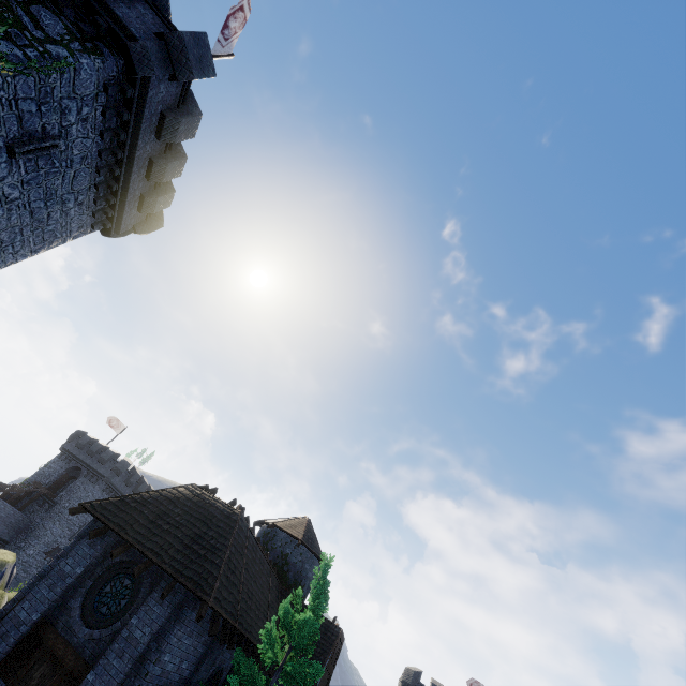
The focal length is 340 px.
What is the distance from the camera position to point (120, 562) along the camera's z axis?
1280 centimetres

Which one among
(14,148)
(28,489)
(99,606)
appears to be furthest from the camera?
(28,489)

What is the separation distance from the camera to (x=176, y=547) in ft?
42.3

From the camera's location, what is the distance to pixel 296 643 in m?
13.0

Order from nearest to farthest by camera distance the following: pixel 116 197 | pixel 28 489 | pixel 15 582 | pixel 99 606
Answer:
1. pixel 99 606
2. pixel 116 197
3. pixel 15 582
4. pixel 28 489

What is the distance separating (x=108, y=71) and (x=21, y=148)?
12.4 ft

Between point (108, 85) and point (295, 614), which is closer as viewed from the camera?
point (108, 85)

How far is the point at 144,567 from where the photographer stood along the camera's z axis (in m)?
12.1

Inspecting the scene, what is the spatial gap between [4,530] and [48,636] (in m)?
40.2

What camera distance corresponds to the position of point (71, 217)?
52.2ft

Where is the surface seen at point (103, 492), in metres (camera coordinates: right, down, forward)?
(-30.73, 19.18, 44.00)

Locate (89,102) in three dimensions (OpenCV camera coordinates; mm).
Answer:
(-8696, -8254, 11766)

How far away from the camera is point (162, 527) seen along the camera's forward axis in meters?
13.6

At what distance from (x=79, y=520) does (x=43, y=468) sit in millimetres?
9665

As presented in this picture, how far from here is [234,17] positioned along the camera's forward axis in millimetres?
14797

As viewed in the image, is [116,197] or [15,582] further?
[15,582]

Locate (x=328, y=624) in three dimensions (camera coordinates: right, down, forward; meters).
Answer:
(-0.91, 17.68, 21.55)

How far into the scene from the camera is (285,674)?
12.8 meters

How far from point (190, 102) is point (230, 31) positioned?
3949 millimetres

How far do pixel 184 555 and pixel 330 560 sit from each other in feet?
20.1

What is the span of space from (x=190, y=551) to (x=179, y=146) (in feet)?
59.3

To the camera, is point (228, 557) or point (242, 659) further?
point (228, 557)

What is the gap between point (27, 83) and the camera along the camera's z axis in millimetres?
9828
